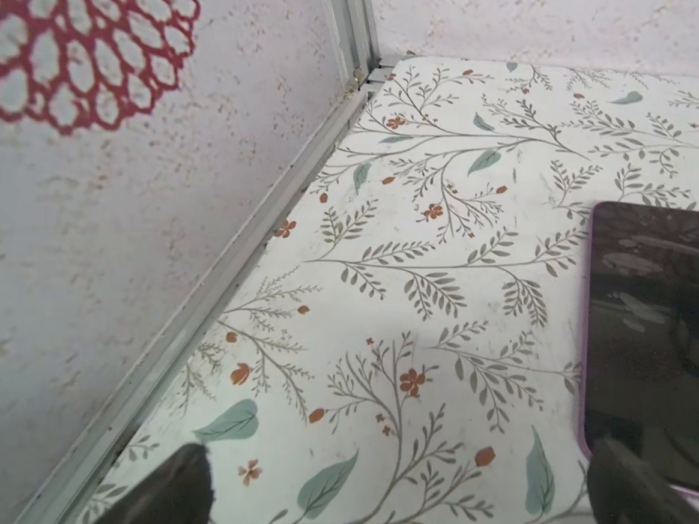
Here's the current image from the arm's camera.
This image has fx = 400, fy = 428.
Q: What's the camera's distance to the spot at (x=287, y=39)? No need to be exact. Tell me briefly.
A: I'd say 0.37 m.
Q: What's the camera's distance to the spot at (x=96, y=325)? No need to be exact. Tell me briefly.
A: I'd say 0.29 m.
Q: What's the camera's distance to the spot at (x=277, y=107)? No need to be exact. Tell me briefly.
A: I'd say 0.38 m.
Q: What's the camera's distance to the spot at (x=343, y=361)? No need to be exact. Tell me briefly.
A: I'd say 0.23 m.
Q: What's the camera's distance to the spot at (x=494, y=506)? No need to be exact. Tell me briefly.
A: I'd say 0.17 m.
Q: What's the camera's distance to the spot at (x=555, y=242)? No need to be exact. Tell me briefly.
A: I'd say 0.24 m.
